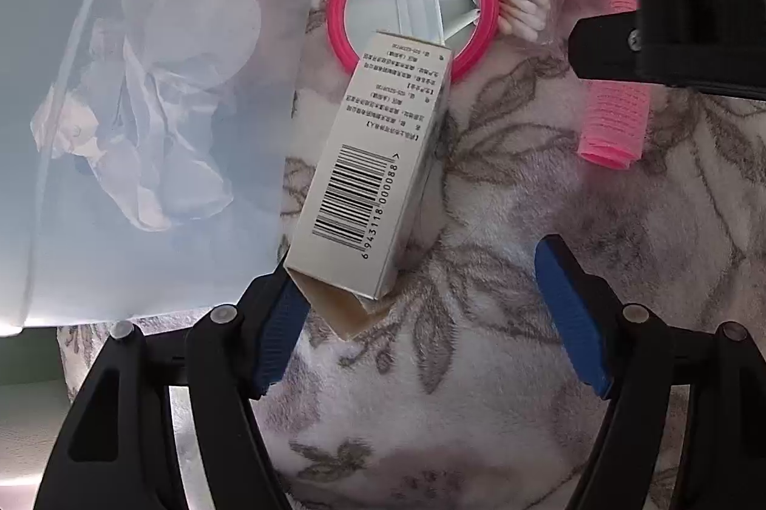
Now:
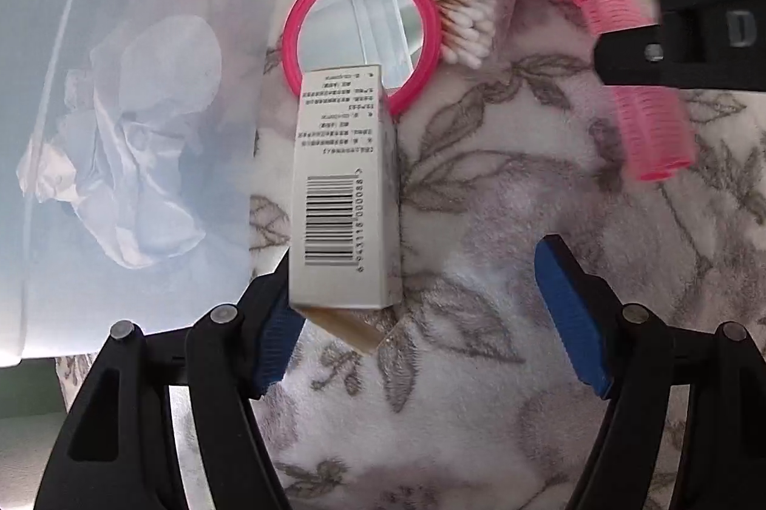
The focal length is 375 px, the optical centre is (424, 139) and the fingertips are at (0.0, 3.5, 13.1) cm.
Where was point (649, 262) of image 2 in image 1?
[688, 248]
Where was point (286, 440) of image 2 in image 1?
[306, 420]
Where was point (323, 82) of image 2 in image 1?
[389, 49]
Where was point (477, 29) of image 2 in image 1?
[534, 2]
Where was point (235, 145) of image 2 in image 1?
[272, 104]
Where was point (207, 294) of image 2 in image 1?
[231, 260]
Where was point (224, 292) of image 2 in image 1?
[249, 259]
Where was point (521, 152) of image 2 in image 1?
[571, 129]
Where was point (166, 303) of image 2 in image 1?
[186, 269]
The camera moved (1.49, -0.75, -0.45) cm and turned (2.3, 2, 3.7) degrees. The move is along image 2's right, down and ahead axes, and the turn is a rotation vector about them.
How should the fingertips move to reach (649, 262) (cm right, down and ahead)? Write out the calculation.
Match in image 1: (688, 248)
Lens distortion: too large to triangulate
Estimated depth ≈ 12.6 cm
Right of the camera ≈ 9.2 cm
Down from the camera ≈ 5.0 cm
Offset = (right, down, depth) − fingertips = (9.2, 5.0, 12.6) − (0.0, 3.5, 13.1) = (9.2, 1.5, -0.5) cm
Between the fingers? no
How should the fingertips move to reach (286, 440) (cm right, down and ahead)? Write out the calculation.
Match in image 1: (306, 420)
Lens distortion: too large to triangulate
Estimated depth ≈ 11.4 cm
Right of the camera ≈ -6.0 cm
Down from the camera ≈ 13.1 cm
Offset = (right, down, depth) − fingertips = (-6.0, 13.1, 11.4) − (0.0, 3.5, 13.1) = (-6.0, 9.6, -1.7) cm
Between the fingers? no
